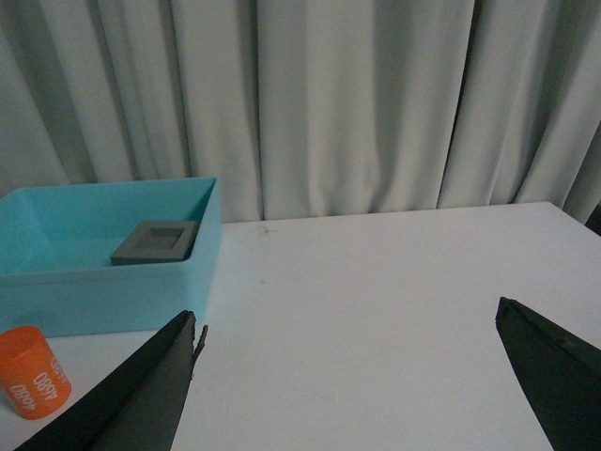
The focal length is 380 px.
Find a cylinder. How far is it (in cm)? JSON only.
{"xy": [31, 371], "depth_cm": 33.9}
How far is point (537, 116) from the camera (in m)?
0.637
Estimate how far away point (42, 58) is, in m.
0.523
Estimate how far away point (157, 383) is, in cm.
7.8
